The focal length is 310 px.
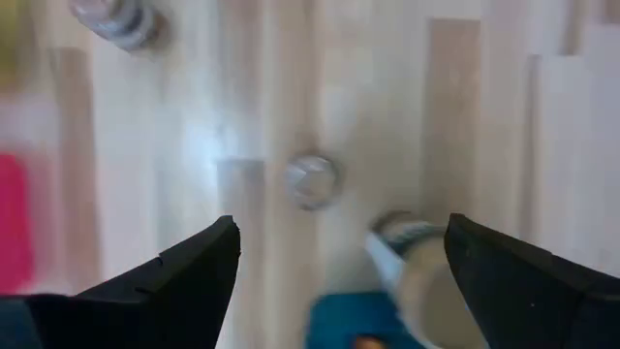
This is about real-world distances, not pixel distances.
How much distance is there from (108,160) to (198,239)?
213 millimetres

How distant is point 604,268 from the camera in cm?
29.4

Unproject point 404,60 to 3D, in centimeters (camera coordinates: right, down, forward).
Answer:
(7.6, -9.8, 26.1)

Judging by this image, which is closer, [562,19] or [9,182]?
[9,182]

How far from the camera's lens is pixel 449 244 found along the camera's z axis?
0.333 feet

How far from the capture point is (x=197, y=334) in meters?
0.075

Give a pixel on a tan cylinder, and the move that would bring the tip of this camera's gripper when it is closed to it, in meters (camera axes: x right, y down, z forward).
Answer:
[418, 271], offset (0.045, 0.030, 0.054)

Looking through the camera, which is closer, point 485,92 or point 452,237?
point 452,237

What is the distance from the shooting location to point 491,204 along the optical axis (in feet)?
0.916

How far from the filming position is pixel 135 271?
6.6 cm

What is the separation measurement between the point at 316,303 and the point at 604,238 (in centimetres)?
27.7

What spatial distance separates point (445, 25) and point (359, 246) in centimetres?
20.0

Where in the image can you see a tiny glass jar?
(311, 180)

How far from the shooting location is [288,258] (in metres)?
0.268

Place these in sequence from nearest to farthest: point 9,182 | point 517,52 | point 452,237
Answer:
point 452,237
point 9,182
point 517,52

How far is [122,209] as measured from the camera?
252 mm

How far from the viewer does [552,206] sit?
28.4cm

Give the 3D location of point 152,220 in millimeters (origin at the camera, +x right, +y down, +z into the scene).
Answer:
(-131, 35, 255)

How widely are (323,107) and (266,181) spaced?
0.077 meters
